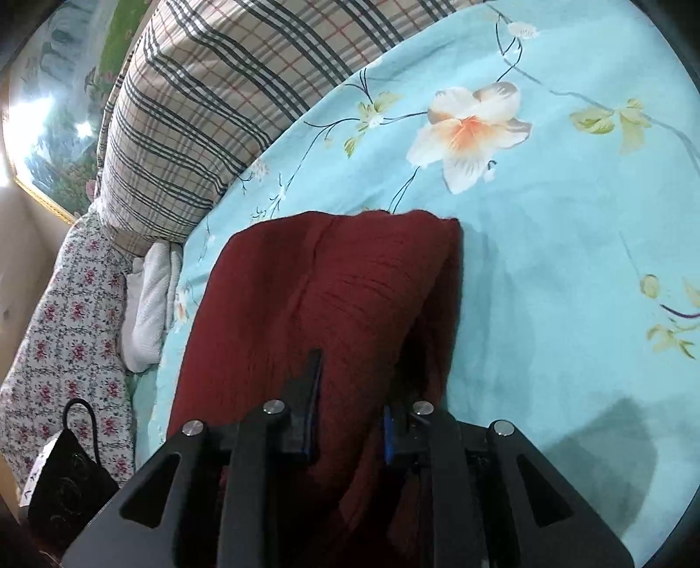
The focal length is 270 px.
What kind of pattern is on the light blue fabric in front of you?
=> It has a floral pattern, with pale flowers, leaves and thin dark stems.
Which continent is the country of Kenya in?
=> Kenya is in Africa.
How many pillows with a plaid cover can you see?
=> I can see one plaid pillow.
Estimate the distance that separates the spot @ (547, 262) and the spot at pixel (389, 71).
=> roughly 26.1 centimetres
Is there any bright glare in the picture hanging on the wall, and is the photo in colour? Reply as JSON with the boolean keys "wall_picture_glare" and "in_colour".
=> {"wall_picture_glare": true, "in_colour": true}
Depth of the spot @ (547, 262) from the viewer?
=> Estimated at 9.7 centimetres.
